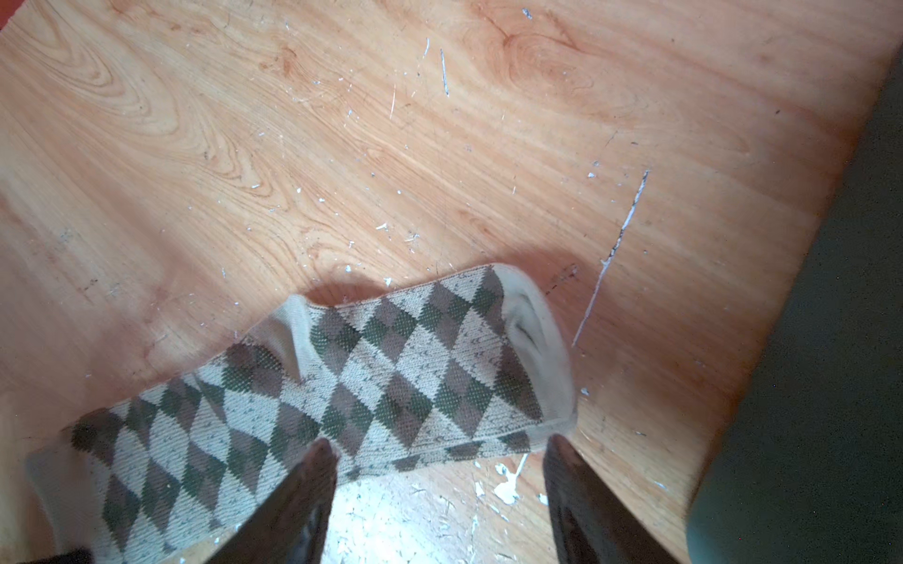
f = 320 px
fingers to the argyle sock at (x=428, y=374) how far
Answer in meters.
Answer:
It measures 0.076 meters.
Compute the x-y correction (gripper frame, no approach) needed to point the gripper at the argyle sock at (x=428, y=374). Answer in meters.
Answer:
Move 0.006 meters left and 0.034 meters down.
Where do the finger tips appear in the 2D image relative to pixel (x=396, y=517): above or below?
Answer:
In the 2D image, the finger tips are above pixel (x=396, y=517).
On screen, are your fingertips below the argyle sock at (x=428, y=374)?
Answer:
Yes.
